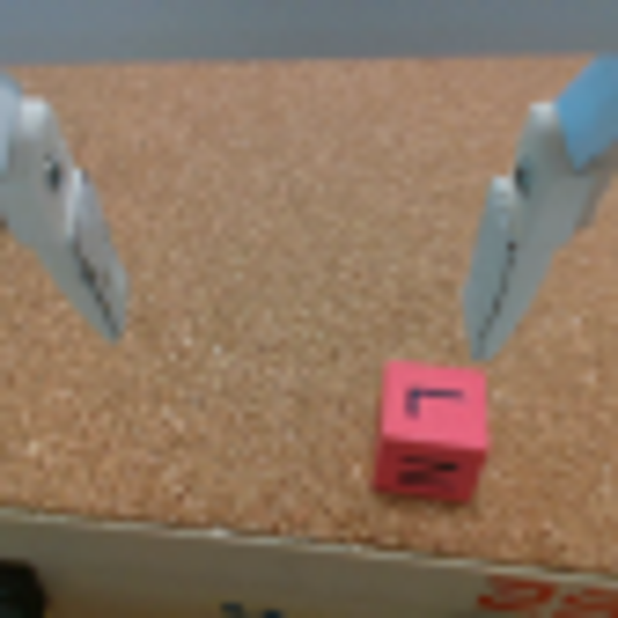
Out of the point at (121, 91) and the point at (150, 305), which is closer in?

Looks like the point at (150, 305).

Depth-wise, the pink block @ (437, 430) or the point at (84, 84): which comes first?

It looks like the pink block @ (437, 430) is nearer.

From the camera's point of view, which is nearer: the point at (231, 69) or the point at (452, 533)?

The point at (452, 533).

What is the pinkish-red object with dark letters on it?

A lettered cube or block.

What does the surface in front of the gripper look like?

It is a speckled brown surface that looks like cork.

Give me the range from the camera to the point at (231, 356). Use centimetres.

32.0 centimetres, roughly.

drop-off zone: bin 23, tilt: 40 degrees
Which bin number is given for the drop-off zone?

Bin 23.

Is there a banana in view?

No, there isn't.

